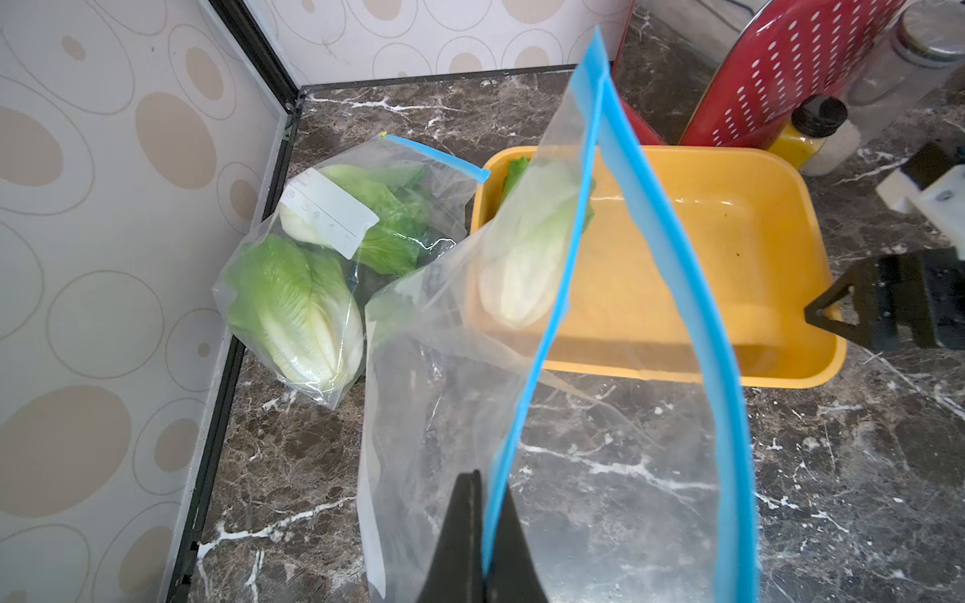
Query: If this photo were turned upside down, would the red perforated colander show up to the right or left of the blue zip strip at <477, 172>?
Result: left
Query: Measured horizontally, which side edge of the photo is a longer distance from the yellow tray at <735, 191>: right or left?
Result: left
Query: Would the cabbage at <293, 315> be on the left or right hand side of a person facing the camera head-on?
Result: right
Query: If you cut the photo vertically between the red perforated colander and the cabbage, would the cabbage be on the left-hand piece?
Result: yes
